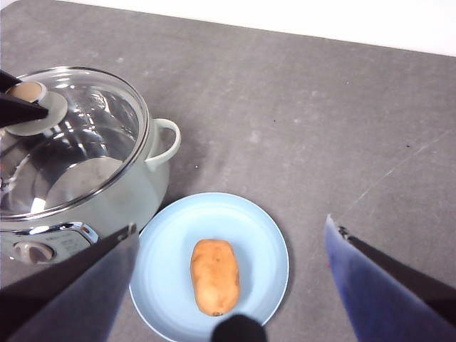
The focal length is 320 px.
<question>For a person standing opposite the camera and facing it, which side of the lid is the potato on from their point of view, right or left?</question>
<answer>Left</answer>
<question>Project the centers of the lid and the potato onto the image's horizontal axis. Which end of the resulting interval, left or right, comes from the lid?</question>
<answer>Left</answer>
<question>Which edge of the photo, right or left, is the knob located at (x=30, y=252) farther from?</question>
<answer>Right</answer>
